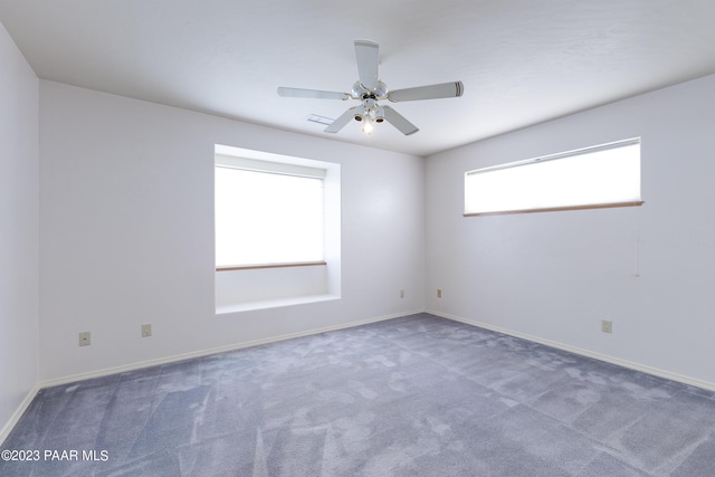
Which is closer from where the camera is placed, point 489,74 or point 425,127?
point 489,74

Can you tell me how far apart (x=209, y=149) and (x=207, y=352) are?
82.7 inches

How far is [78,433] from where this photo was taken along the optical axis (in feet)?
6.25

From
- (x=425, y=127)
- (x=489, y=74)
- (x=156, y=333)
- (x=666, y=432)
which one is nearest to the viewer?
(x=666, y=432)

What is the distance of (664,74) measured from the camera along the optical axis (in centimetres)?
246

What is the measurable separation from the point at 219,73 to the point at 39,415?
2.69 m

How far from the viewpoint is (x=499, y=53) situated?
7.13 ft

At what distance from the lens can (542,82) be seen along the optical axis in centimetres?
257

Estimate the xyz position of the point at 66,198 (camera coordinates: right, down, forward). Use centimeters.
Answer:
(-242, -33, 263)

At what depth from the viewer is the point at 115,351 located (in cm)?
281

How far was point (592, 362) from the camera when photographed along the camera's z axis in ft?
9.85

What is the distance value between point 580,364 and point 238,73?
3905mm

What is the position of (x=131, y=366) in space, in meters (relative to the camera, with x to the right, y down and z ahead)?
(-2.04, 1.16, 2.86)

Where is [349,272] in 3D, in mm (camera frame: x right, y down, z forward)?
(-115, 459, 4324)

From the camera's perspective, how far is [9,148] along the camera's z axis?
6.56 ft

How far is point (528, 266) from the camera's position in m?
3.71

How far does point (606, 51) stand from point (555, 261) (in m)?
2.07

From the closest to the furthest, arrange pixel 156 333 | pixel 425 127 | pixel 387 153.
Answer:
pixel 156 333 < pixel 425 127 < pixel 387 153

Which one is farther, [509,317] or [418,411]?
[509,317]

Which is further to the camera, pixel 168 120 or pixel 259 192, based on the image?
pixel 259 192

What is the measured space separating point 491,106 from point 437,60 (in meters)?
1.07

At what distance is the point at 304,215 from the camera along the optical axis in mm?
4496

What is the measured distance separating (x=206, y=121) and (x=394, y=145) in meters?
2.37
